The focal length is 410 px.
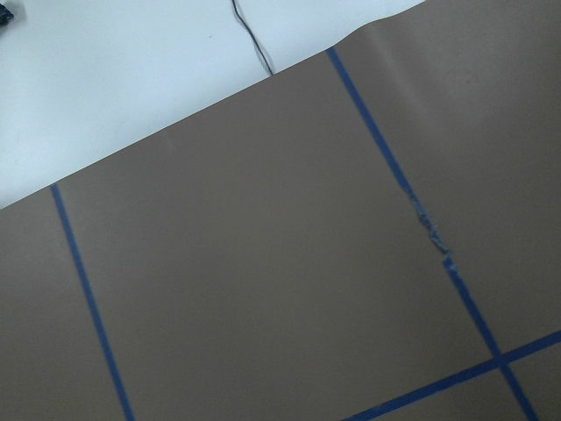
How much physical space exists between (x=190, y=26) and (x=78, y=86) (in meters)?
0.186

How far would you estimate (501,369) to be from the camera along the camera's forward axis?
399 millimetres

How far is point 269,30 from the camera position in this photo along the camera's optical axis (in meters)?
0.564

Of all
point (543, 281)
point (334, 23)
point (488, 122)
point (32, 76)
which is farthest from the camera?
point (32, 76)

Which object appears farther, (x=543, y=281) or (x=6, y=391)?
(x=6, y=391)

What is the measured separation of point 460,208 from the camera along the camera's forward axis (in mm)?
434

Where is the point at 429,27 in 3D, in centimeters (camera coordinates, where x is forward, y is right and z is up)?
(47.9, 17.4, 21.8)

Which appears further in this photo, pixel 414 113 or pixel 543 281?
pixel 414 113

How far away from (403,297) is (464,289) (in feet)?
0.200

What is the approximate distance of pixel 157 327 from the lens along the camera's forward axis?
0.462 m

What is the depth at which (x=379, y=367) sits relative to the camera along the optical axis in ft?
1.368

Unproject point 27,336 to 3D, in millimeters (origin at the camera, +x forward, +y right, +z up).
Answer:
(485, -302, -147)

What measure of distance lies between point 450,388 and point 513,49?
375 mm

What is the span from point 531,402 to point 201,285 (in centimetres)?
35.4

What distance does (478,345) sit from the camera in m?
0.406

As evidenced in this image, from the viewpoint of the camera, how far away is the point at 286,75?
19.44 inches

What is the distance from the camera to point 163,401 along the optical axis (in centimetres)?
44.6

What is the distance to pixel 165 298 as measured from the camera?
1.532 feet

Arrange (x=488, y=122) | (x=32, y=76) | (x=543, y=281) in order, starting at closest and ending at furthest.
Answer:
(x=543, y=281) → (x=488, y=122) → (x=32, y=76)

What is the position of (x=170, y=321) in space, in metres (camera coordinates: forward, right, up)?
(0.461, -0.125, -0.123)

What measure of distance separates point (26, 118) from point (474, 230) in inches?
24.50

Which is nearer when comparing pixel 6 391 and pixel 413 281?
pixel 413 281

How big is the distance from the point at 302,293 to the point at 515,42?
1.217 ft
